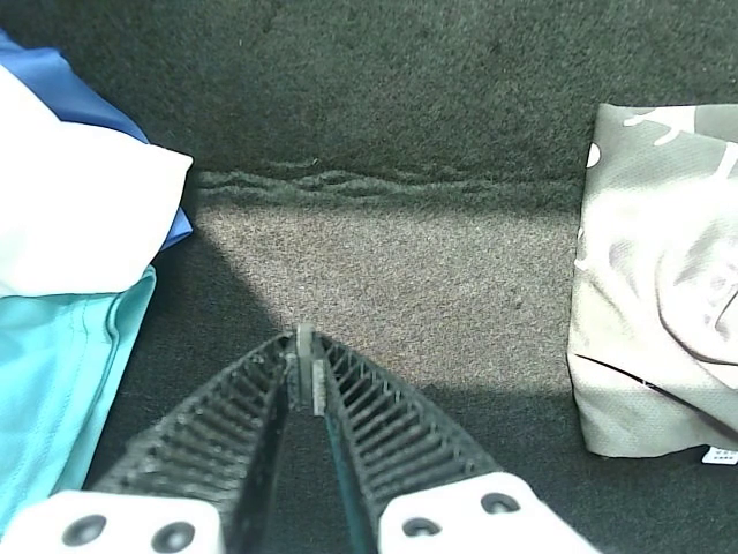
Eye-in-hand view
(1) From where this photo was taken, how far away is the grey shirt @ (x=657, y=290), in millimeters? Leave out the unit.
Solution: 231
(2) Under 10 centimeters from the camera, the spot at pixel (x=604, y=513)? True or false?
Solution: False.
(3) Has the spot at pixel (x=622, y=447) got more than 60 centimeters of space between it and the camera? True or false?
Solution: False.
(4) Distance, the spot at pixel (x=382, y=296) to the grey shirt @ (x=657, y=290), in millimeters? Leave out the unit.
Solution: 121
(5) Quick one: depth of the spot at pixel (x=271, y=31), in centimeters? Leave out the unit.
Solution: 21.6
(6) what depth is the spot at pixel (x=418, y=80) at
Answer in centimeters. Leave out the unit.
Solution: 22.0
